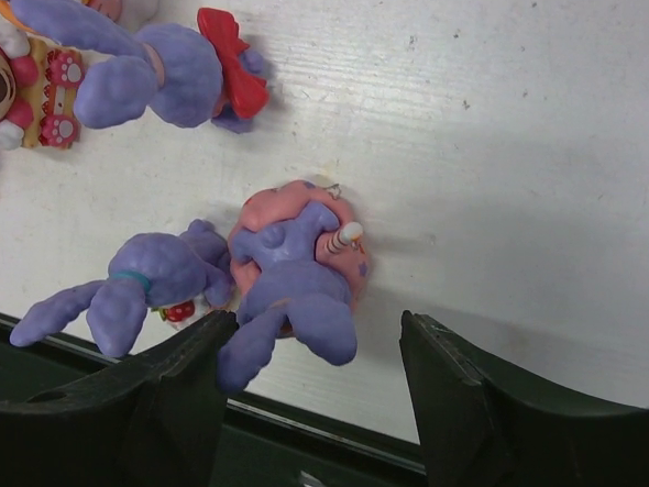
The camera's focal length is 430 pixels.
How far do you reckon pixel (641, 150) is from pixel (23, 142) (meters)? It comes to 0.249 m.
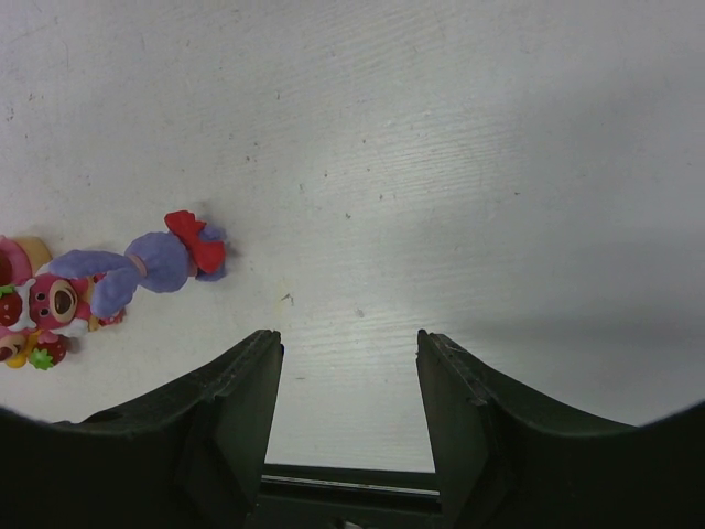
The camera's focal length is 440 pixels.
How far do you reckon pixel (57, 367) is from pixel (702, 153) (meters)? It comes to 0.428 m.
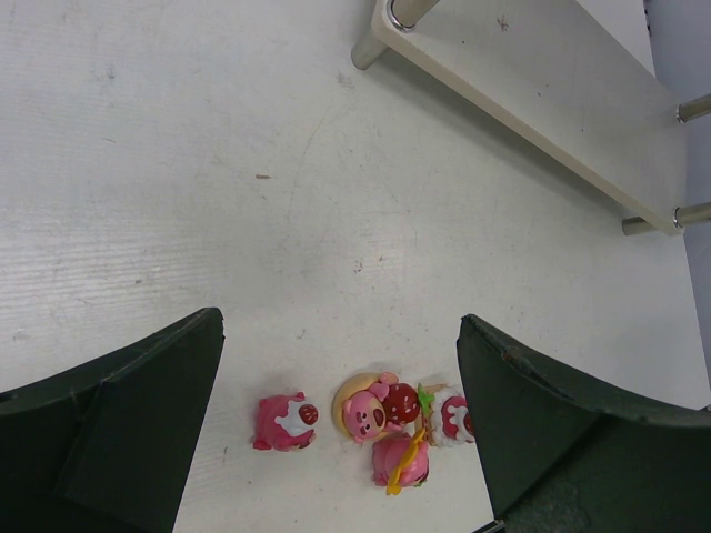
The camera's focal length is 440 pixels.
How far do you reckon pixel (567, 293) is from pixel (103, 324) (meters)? It comes to 0.494 m.
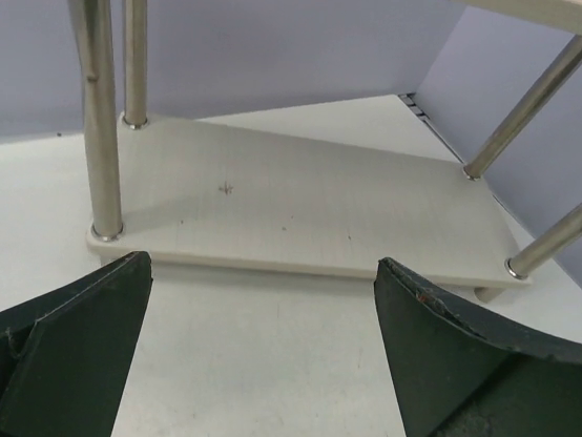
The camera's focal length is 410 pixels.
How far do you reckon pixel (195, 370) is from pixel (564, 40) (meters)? It comes to 0.674 m.
